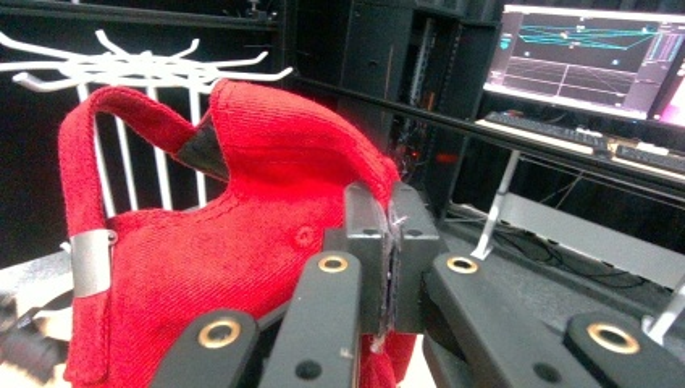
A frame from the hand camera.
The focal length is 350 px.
<question>The spot at x=417, y=151 and the spot at x=553, y=233: which one is nearer to the camera? Reply in plain English.</question>
<answer>the spot at x=553, y=233</answer>
<question>The spot at x=603, y=246 and the spot at x=146, y=264: which one is nearer to the camera? Reply in plain English.</question>
<answer>the spot at x=146, y=264</answer>
<question>The spot at x=96, y=371 and the spot at x=677, y=278: which one is nearer to the camera? Reply in plain English.</question>
<answer>the spot at x=96, y=371</answer>
<question>distance camera the spot at x=445, y=320
Reply in plain English.</question>
<answer>I'd estimate 0.07 meters.</answer>
<question>Estimate, in the real 3D scene, the distance from the spot at x=417, y=151 to the spot at x=603, y=246. Reply in plain English.</question>
<answer>Somewhere around 1.08 meters.</answer>
<question>If you stretched a string from the spot at x=553, y=233 straight to the spot at x=96, y=371, how long would it be? Reply in plain English.</question>
<answer>Looks like 1.86 meters.</answer>
